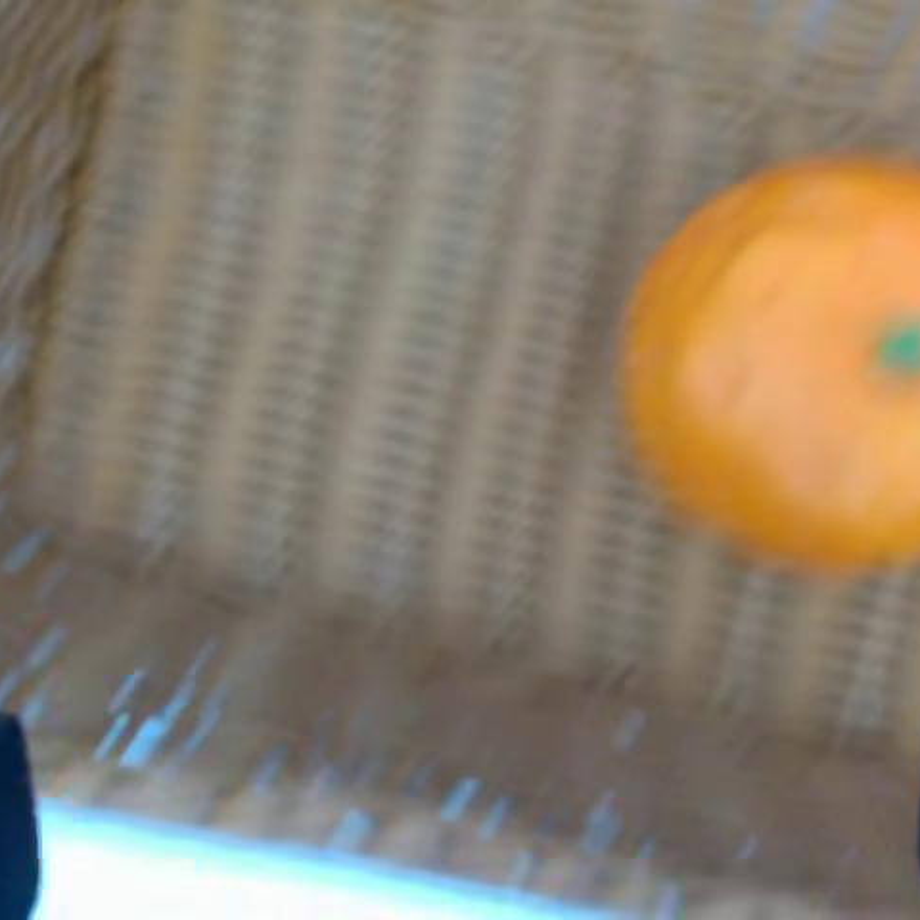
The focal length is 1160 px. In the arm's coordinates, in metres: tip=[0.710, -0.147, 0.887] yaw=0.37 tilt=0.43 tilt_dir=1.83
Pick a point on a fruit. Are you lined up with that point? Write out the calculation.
Fruit: pixel (838, 345)
Going straight down, the gripper lands at: (400, 613)
Gap right in the image ≈ 0.076 m
Gap up in the image ≈ 0.054 m
Image right, in the arm's axes = (cos(yaw), sin(yaw)) = (cos(0.37), sin(0.37)) = (0.932, 0.362)
Image up, in the arm's axes = (-sin(yaw), cos(yaw)) = (-0.362, 0.932)
Move = gap right × image right + gap up × image up = 0.076 × (0.932, 0.362) + 0.054 × (-0.362, 0.932) = (0.051, 0.078) m
Target = tip + move = (0.710, -0.147) + (0.051, 0.078) = (0.761, -0.069) m
Distance to move = √(0.051² + 0.078²) = 0.093 m
Lined up (within 0.02 m)? 0.093 ≥ 0.02, so no
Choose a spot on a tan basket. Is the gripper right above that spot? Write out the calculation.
Tan basket: pixel (234, 478)
Going straight down, the gripper lands at: (400, 613)
Gap right in the image ≈ -0.037 m
Gap up in the image ≈ 0.031 m
Image right, in the arm's axes = (cos(yaw), sin(yaw)) = (cos(0.37), sin(0.37)) = (0.932, 0.362)
Image up, in the arm's axes = (-sin(yaw), cos(yaw)) = (-0.362, 0.932)
Move = gap right × image right + gap up × image up = -0.037 × (0.932, 0.362) + 0.031 × (-0.362, 0.932) = (-0.046, 0.015) m
Target = tip + move = (0.710, -0.147) + (-0.046, 0.015) = (0.664, -0.132) m
Distance to move = √((-0.046)² + 0.015²) = 0.048 m
Lined up (within 0.02 m)? 0.048 ≥ 0.02, so no
